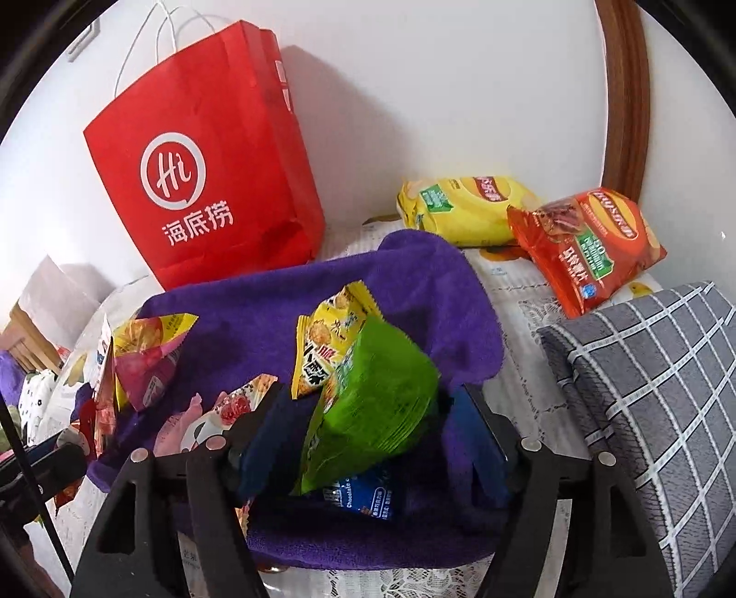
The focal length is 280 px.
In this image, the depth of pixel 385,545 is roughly 0.10 m.
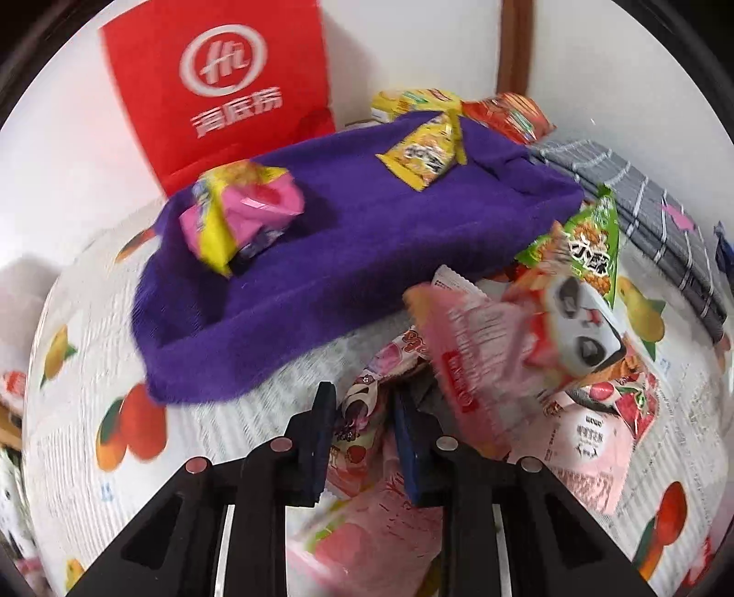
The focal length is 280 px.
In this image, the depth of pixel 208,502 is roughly 0.05 m.
